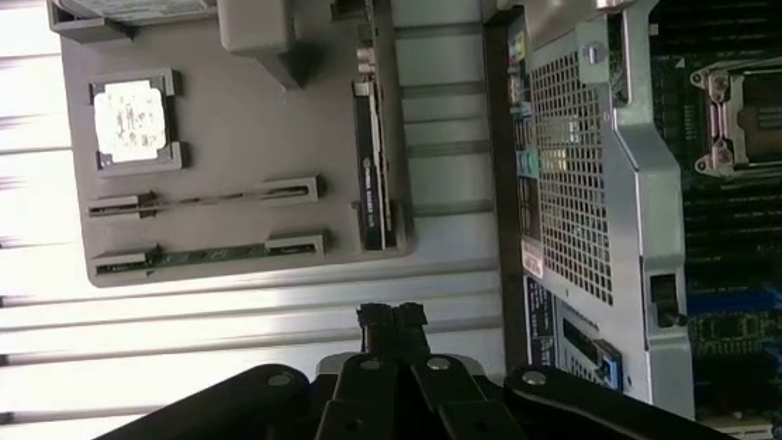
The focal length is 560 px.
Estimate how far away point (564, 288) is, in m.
0.284
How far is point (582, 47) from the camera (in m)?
0.217
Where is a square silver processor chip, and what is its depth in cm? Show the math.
Position in the image: (130, 110)
Opposite edges: (127, 81), (133, 161)
Apparent size = √((133 - 127)² + (161 - 81)²) = 80 px
True size ≈ 5.0 cm
Depth = focal length × true size / apparent size = 560 × 5.0 / 80 = 35.0 cm
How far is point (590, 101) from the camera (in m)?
0.238
